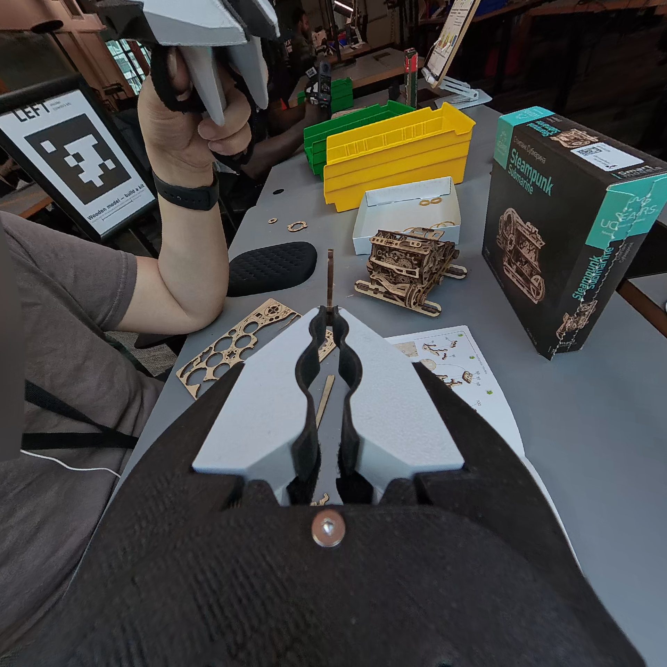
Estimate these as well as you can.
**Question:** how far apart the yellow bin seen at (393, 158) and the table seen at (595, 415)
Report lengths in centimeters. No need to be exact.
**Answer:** 51

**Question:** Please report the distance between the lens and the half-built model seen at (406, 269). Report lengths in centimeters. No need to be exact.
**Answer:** 35

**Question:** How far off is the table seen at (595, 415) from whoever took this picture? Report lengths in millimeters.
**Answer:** 241

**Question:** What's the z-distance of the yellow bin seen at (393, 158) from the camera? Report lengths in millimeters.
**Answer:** 537

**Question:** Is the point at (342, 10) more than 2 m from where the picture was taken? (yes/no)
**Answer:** Yes.

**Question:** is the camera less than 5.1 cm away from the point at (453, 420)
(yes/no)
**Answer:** No.

